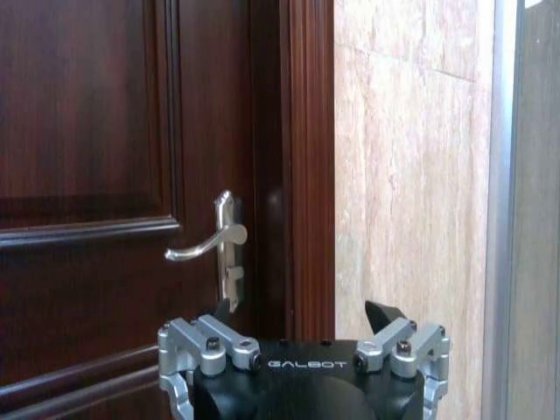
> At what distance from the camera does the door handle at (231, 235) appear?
I'd estimate 16.6 in.
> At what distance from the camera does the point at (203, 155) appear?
I'd estimate 17.1 in.
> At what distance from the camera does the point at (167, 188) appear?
I'd estimate 16.2 in.
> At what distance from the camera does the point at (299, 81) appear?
I'd estimate 15.4 in.
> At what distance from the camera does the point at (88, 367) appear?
I'd estimate 14.6 in.
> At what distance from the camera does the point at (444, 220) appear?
I'd estimate 22.7 in.
